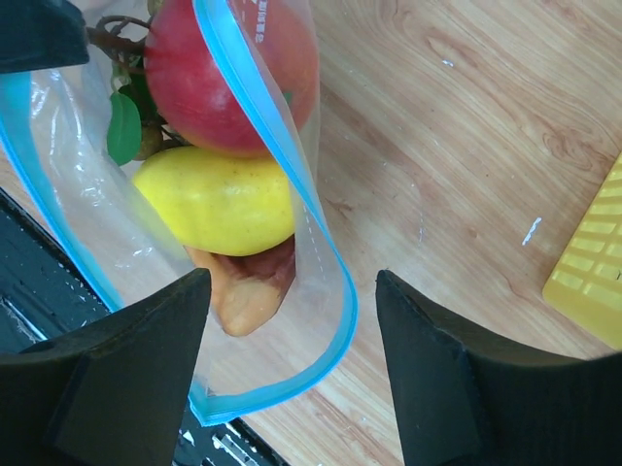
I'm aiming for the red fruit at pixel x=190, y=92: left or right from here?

left

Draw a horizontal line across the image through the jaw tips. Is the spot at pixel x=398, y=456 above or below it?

below

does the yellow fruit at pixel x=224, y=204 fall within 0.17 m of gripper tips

yes

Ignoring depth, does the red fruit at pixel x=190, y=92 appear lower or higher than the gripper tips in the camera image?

higher

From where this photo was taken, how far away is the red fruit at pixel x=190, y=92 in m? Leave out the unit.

0.157

